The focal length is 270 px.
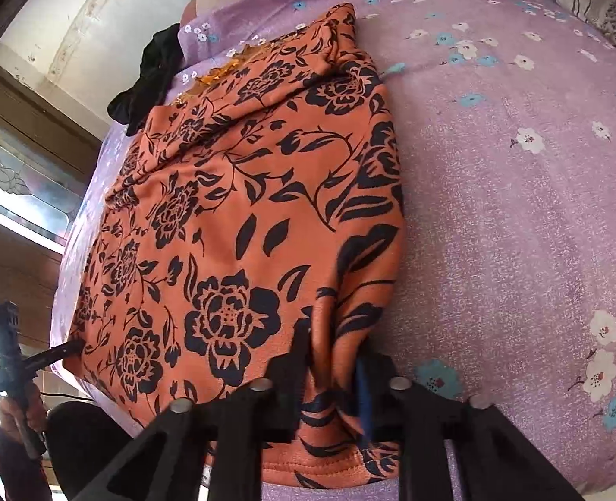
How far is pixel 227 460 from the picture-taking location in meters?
0.05

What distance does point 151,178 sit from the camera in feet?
0.93

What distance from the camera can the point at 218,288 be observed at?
17.2 cm

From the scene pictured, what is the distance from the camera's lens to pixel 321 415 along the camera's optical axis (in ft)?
0.34

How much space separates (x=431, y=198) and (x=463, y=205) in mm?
19

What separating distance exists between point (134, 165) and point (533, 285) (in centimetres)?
52.7

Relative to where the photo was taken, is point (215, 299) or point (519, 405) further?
point (215, 299)

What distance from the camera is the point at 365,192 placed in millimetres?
138

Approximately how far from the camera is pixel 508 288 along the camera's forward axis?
0.10 metres

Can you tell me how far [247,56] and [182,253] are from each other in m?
0.37

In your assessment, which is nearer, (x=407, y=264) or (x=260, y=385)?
(x=260, y=385)

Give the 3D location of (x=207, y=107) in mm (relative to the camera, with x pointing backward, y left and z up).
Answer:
(-300, 136, 191)

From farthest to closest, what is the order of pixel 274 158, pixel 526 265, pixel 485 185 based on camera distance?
pixel 274 158 → pixel 485 185 → pixel 526 265

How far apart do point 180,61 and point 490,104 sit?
2.358 feet

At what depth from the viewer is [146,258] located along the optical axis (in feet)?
0.79

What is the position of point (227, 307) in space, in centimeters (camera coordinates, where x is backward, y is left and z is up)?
(-16.1, 5.1, -3.5)

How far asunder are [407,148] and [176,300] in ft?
0.66

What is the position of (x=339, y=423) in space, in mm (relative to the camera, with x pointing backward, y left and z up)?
(-103, -13, -80)

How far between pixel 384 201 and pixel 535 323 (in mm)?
98

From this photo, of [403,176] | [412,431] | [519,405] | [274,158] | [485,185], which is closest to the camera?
[412,431]

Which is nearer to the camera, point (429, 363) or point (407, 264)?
point (429, 363)

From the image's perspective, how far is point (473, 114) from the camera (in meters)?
0.14

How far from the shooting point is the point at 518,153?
11.8 cm
